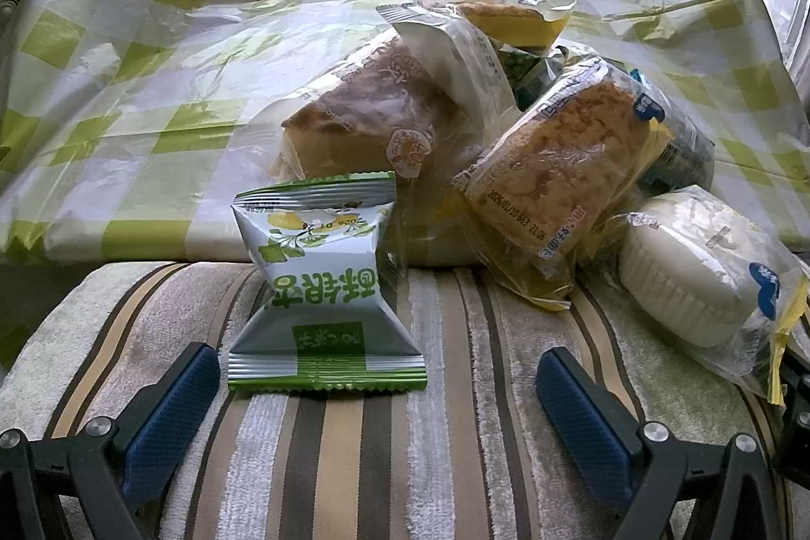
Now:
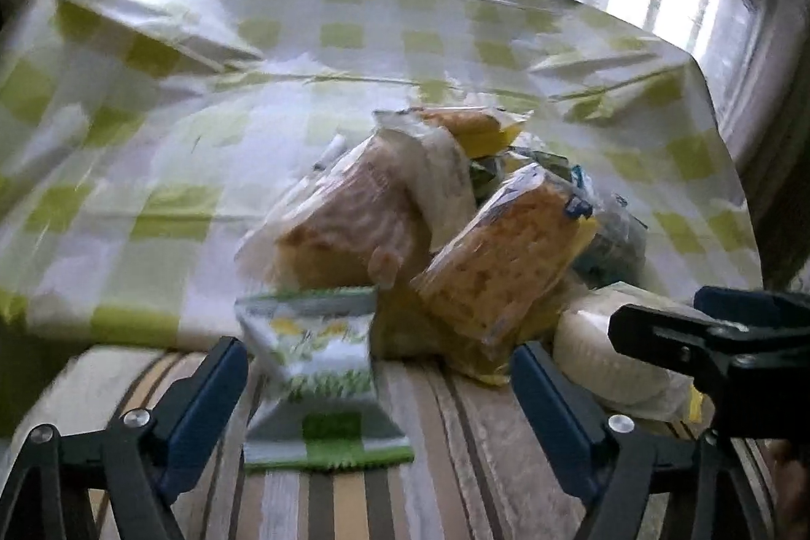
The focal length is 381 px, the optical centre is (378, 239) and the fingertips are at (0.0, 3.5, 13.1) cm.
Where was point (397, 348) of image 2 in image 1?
[427, 255]
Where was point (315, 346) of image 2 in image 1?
[313, 240]
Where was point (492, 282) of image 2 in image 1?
[554, 185]
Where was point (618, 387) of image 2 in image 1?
[690, 325]
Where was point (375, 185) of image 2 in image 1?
[399, 68]
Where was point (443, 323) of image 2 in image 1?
[492, 232]
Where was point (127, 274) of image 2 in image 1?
[143, 189]
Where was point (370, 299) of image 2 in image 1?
[388, 187]
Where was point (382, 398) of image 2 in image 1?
[398, 310]
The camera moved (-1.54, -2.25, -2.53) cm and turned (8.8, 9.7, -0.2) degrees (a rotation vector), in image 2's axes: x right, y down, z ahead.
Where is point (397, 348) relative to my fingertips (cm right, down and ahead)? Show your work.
Match in image 1: (427, 255)
Lens distortion: small
Without the rotation = (427, 255) rotated by (-8.8, -9.7, 0.2) degrees = (362, 314)
Disparity in x = 362 - 397 = -35 px
Pixels from centre = 362 - 378 = -16 px
Depth = (focal length · move right - pixels from centre · move ahead) / disparity = (381 · (-1.54) - (-16) · (-2.53)) / (-35) = (-586.74 - 40.48) / (-35) = -627.22 / (-35) = 17.9 cm
Right of the camera ≈ 0.9 cm
Down from the camera ≈ 5.3 cm
Offset = (right, down, depth) - fingertips = (0.9, 5.3, 17.9) - (0.0, 3.5, 13.1) = (0.9, 1.8, 4.8) cm
Would the fingertips close on that exact spot? no
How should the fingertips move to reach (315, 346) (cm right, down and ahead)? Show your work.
Match in image 1: (313, 240)
Lens distortion: small
Without the rotation = (313, 240) rotated by (-8.8, -9.7, 0.2) degrees = (242, 300)
Disparity in x = 242 - 315 = -73 px
Pixels from centre = 242 - 378 = -136 px
Depth = (focal length · move right - pixels from centre · move ahead) / disparity = (381 · (-1.54) - (-136) · (-2.53)) / (-73) = (-586.74 - 344.08) / (-73) = -930.82 / (-73) = 12.8 cm
Right of the camera = (x - centre x) · depth / focal length = (315 - 378) · 12.8 / 381 = -2.1 cm
Down from the camera = (y - centre y) · depth / focal length = (346 - 239) · 12.8 / 381 = 3.6 cm
Offset = (right, down, depth) - fingertips = (-2.1, 3.6, 12.8) - (0.0, 3.5, 13.1) = (-2.1, 0.1, -0.3) cm
Would the fingertips close on that exact spot? maybe
